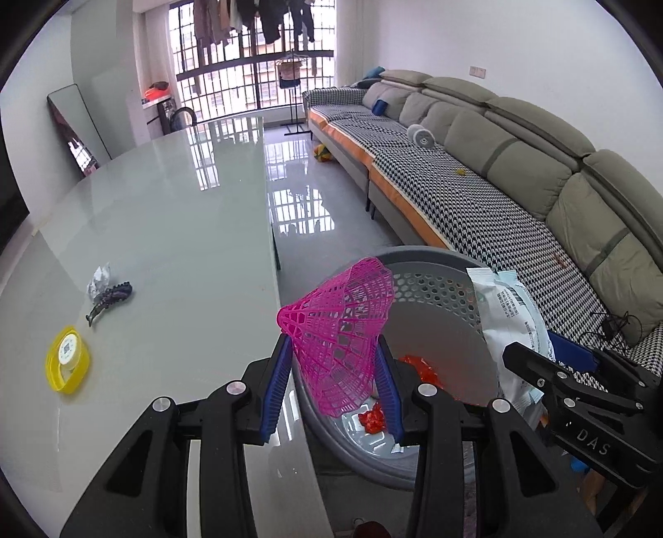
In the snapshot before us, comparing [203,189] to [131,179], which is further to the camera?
[131,179]

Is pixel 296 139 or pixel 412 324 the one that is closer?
pixel 412 324

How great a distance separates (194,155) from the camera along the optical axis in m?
0.484

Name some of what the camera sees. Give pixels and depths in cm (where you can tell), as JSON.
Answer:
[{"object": "glossy grey table", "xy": [174, 215], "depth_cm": 31.2}, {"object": "mirror", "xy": [77, 128]}, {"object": "dark clip", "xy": [110, 300]}, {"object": "long sofa", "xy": [497, 174], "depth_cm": 97.3}, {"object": "grey perforated basket", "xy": [431, 290], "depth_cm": 31.9}, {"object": "yellow tape roll", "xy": [68, 358]}]

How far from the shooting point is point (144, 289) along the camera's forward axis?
0.221m

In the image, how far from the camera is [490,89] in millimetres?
1169

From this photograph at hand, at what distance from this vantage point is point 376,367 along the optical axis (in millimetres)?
106

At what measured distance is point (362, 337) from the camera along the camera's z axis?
0.115m

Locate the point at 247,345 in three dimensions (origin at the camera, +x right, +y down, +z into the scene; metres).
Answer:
(-0.066, 0.054, 0.187)

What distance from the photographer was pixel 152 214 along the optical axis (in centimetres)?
32.0

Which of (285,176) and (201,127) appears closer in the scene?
(201,127)

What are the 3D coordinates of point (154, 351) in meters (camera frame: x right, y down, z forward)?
(-0.155, 0.065, 0.175)

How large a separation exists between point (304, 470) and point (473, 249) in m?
0.741

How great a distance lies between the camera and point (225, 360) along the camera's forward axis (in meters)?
0.177

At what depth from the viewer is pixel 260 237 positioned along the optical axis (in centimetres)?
27.4

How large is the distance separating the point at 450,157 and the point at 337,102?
1.600m

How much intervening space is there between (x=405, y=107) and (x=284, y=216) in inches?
51.46

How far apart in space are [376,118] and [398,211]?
1.251 metres
